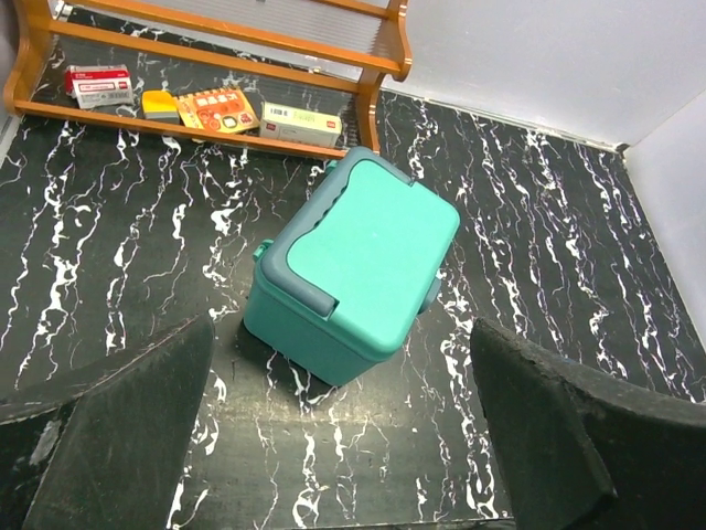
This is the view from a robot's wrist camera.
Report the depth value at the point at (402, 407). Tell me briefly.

The point at (402, 407) is at a depth of 525 mm.

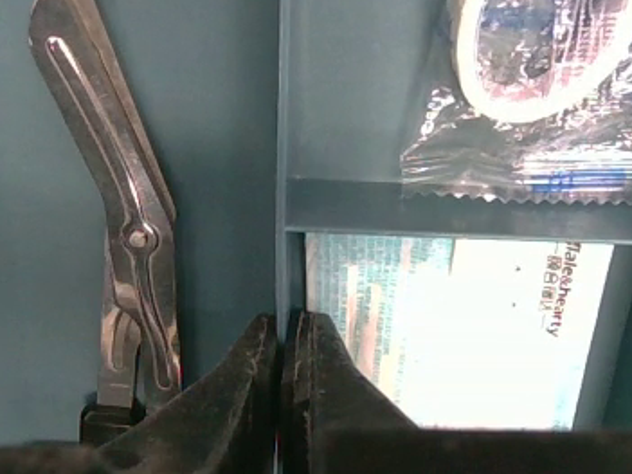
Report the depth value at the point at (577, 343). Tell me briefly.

The point at (577, 343) is at a depth of 143 mm.

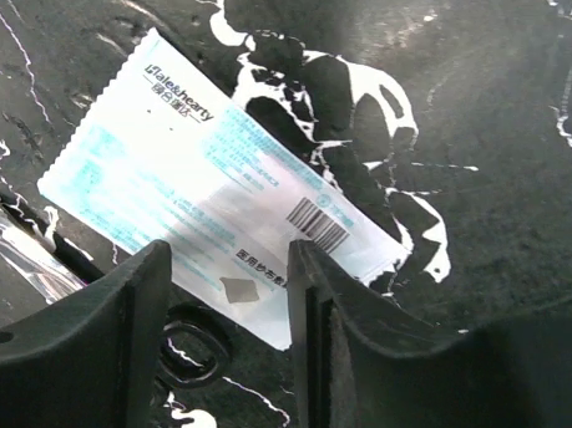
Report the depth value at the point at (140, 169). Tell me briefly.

The point at (140, 169) is at a depth of 142 mm.

